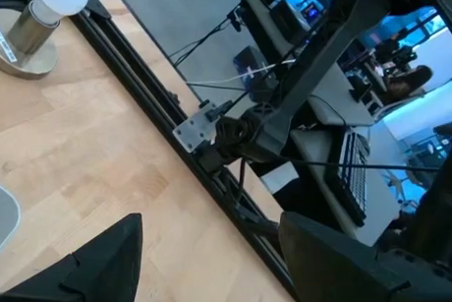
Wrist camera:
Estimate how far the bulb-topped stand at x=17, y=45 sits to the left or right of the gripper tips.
22.5 cm left.
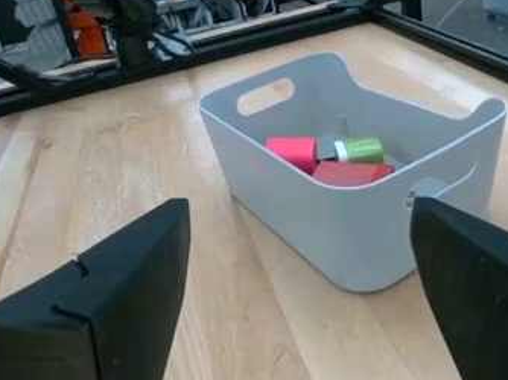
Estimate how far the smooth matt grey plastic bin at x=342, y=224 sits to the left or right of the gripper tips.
3.7 cm right.
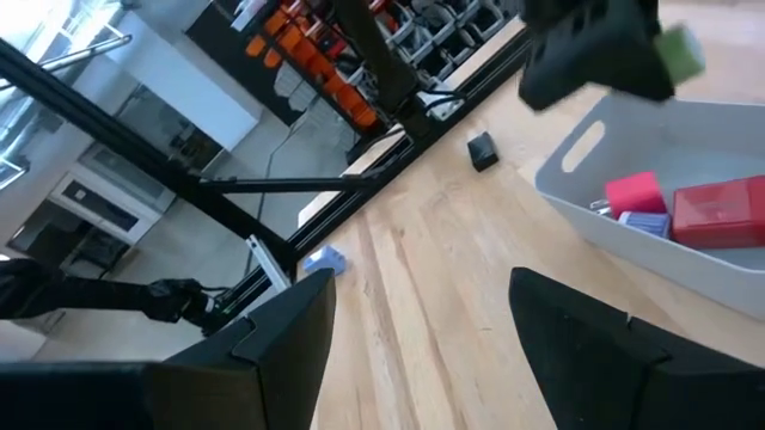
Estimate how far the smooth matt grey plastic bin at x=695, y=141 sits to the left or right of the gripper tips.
26.8 cm right.
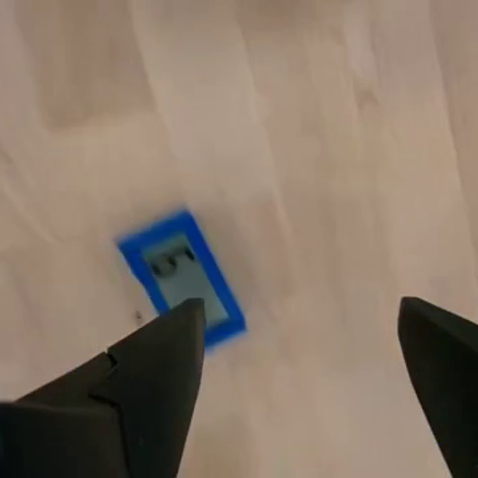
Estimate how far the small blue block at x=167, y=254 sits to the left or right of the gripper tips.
5.1 cm left.
